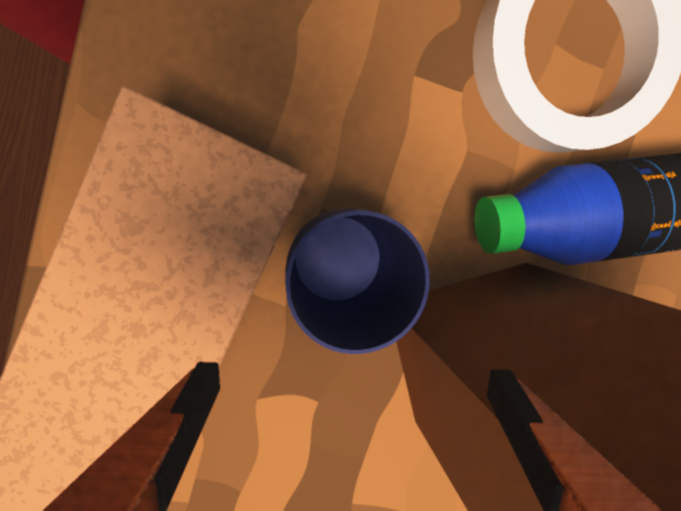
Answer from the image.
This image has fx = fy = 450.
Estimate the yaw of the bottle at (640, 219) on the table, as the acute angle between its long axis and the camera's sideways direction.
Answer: 6°.
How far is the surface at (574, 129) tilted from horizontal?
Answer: 0°.
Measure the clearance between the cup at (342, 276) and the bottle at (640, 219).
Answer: 4.9 centimeters.
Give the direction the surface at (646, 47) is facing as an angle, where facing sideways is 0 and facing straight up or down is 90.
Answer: 0°.
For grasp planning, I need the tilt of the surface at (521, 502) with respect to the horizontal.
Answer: 90°.
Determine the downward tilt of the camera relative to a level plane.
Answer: 78°.
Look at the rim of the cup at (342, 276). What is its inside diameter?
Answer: 5.7 centimeters.
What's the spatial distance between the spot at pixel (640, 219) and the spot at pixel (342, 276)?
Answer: 15.1 centimeters.
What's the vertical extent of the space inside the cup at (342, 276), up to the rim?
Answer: 6.5 centimeters.
